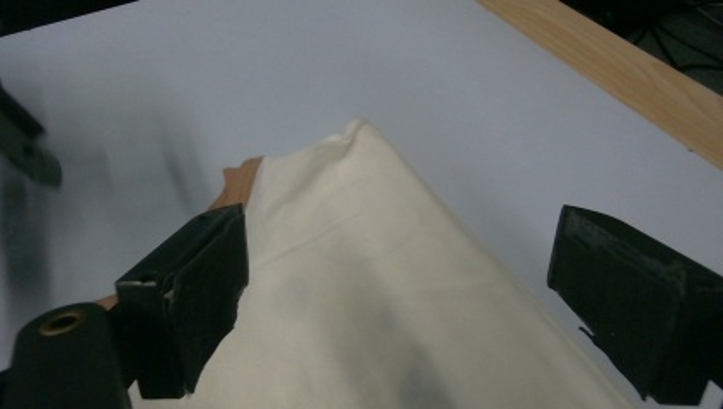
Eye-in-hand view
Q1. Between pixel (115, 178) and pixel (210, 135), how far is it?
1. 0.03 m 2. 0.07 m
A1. 2

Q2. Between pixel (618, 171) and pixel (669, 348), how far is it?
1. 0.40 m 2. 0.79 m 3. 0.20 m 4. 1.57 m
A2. 3

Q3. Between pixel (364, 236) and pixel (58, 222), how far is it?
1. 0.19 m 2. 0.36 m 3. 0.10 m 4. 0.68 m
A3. 1

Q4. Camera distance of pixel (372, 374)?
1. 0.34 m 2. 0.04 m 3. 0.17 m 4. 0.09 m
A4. 3

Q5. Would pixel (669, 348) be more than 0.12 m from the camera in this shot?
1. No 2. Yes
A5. 1

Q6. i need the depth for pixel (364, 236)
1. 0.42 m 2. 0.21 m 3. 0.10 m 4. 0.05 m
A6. 2

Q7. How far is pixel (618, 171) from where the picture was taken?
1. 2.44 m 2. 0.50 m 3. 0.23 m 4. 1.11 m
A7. 3

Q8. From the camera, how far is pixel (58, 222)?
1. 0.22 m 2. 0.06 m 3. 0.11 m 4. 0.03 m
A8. 1

